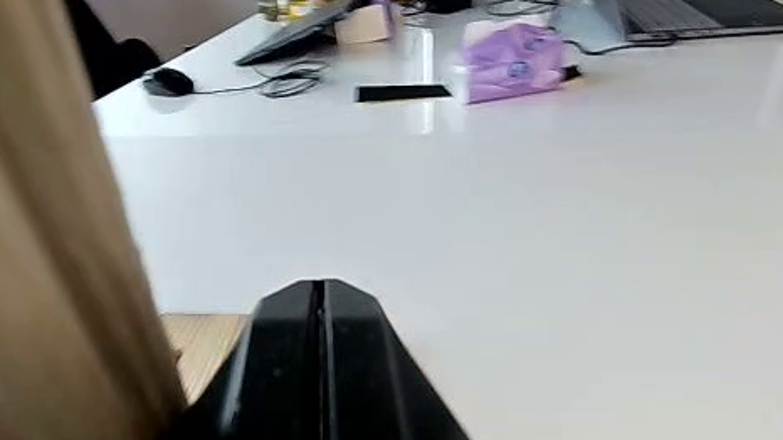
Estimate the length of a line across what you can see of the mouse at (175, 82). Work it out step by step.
Actual size ≈ 8.4 cm
Edges: (145, 82), (194, 82)
Apparent size = 194 - 145 = 49 px
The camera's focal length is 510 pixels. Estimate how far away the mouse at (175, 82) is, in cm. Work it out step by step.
Depth = focal length × actual size / apparent size = 510 × 8.4 / 49 = 87.4 cm
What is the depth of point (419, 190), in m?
0.464
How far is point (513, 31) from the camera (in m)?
0.604
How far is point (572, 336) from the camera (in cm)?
29.7
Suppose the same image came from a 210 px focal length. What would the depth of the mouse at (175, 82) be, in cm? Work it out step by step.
Depth = focal length × actual size / apparent size = 210 × 8.4 / 49 = 36.0 cm
